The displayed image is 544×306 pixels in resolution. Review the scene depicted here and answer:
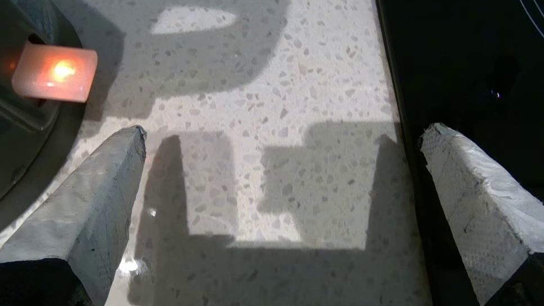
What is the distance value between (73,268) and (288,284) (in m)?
0.079

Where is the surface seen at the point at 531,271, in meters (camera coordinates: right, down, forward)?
(0.050, 0.023, 0.072)

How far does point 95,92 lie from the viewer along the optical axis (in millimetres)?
154

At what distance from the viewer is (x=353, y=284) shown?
130 mm

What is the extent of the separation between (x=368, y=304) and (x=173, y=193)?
0.082 metres

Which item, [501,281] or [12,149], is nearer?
[501,281]

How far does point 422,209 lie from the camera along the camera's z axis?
13.8 cm

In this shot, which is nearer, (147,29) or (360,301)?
(360,301)

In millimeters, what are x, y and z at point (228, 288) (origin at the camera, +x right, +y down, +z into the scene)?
(-16, 48, 129)

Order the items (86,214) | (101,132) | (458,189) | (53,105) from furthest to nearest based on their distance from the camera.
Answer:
(101,132) > (53,105) > (458,189) > (86,214)

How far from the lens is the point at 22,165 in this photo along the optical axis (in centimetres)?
12.5

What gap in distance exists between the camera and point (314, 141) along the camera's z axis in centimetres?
14.9

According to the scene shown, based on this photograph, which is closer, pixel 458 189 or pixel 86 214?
pixel 86 214

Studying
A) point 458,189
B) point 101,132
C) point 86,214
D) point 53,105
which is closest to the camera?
point 86,214

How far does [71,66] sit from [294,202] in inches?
3.51

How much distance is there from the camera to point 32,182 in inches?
5.11

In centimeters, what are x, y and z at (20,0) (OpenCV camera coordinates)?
(-8.0, -4.9, 11.0)

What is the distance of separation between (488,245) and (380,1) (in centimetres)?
12.4

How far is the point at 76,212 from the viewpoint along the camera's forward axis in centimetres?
7.7

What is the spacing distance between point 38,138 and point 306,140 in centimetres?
10.1

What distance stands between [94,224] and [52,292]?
0.058 feet

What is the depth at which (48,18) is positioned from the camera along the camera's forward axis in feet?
0.436

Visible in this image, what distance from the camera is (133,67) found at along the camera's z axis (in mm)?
159
